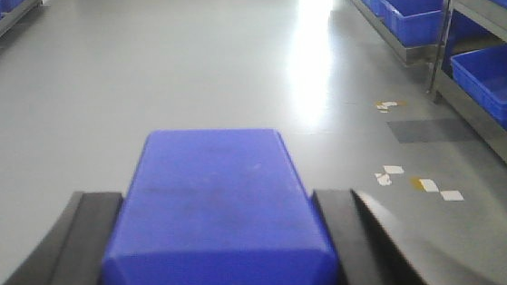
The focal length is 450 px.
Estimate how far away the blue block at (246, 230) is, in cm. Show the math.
Real span ≈ 4.0 cm
Opposite edges: (114, 230), (325, 230)
Span in pixels = 325 - 114 = 211 px
Depth = focal length · real span / span in pixels = 450 · 4.0 / 211 = 8.5 cm
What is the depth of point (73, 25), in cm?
335.9
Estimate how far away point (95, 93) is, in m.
2.368
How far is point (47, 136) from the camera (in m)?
2.026
